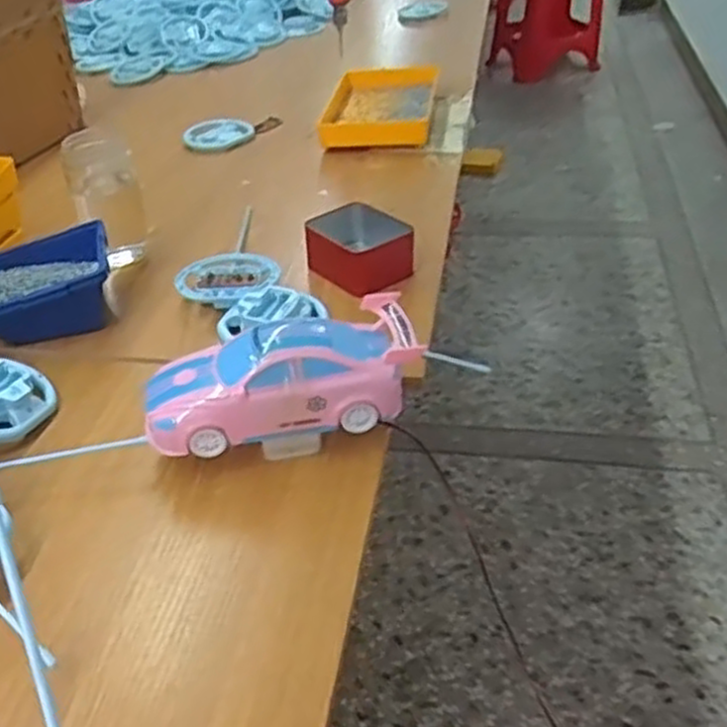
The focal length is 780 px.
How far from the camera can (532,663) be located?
1.275 metres

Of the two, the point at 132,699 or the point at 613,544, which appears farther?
the point at 613,544

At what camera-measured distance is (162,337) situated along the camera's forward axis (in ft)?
2.472

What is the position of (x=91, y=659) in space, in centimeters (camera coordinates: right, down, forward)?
(-16.9, 18.4, 45.3)

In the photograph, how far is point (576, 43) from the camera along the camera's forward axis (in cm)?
267.6

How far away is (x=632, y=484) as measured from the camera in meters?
1.555

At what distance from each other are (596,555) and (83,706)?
3.852 ft

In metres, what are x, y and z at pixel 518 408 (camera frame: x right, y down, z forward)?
(0.327, 0.102, 1.739)

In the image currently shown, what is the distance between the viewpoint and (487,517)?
150.8 centimetres

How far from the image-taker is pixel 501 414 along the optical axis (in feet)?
5.668

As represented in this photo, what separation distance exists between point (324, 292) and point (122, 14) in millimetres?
1101

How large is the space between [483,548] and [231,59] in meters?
0.998

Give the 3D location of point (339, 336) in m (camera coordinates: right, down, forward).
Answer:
(-0.020, -0.019, 0.581)

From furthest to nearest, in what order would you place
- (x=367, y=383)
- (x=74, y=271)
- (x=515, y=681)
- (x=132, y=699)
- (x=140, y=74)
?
(x=140, y=74)
(x=515, y=681)
(x=74, y=271)
(x=367, y=383)
(x=132, y=699)

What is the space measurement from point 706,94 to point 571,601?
5.436ft

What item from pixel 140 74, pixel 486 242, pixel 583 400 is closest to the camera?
pixel 140 74

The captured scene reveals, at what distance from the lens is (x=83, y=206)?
813 mm

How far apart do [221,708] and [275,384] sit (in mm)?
222

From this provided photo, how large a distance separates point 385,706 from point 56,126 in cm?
103.9

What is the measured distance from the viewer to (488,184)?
2392 mm

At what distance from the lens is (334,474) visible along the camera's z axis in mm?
576

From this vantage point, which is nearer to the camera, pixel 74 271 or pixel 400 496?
pixel 74 271
